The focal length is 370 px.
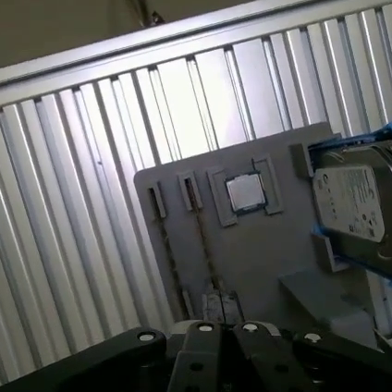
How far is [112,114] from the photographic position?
1.206ft

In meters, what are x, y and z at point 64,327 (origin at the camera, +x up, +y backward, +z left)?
(-0.138, -0.379, 0.138)

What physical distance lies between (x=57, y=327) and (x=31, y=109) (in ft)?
0.739

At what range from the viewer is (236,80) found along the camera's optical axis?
371mm

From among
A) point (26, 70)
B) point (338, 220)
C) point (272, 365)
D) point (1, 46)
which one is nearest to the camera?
point (272, 365)

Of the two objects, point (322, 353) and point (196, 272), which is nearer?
point (322, 353)

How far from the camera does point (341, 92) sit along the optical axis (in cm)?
37.6

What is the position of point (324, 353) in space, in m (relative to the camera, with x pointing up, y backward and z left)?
(-0.044, -0.101, -0.036)

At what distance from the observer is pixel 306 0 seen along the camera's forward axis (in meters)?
0.367

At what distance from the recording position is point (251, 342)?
0.104 m

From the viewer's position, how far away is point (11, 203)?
368 millimetres

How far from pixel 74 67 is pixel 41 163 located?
101 millimetres

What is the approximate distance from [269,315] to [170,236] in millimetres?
132

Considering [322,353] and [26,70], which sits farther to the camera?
[26,70]

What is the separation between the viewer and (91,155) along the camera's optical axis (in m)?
0.369

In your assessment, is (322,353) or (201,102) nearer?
(322,353)

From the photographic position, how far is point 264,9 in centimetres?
36.5

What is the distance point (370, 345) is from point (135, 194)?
0.800 ft

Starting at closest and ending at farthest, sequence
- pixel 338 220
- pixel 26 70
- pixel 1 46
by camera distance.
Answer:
pixel 338 220 → pixel 26 70 → pixel 1 46

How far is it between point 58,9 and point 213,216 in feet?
3.384

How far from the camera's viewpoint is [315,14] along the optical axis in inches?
14.56

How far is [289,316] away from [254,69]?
25.7 centimetres

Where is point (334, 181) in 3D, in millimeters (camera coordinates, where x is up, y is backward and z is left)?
(12, -314, -119)
